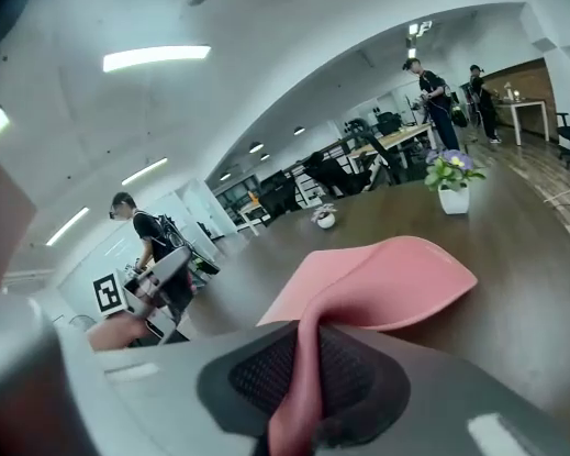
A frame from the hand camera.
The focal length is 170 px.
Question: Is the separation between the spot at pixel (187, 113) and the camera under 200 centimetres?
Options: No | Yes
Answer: No

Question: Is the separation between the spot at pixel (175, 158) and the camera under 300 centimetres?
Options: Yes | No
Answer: No

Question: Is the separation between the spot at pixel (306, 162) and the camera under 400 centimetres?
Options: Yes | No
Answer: Yes

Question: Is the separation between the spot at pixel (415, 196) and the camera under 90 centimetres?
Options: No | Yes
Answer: Yes

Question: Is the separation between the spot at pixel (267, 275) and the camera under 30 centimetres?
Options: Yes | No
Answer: No

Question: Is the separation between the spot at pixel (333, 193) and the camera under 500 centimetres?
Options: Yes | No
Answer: Yes

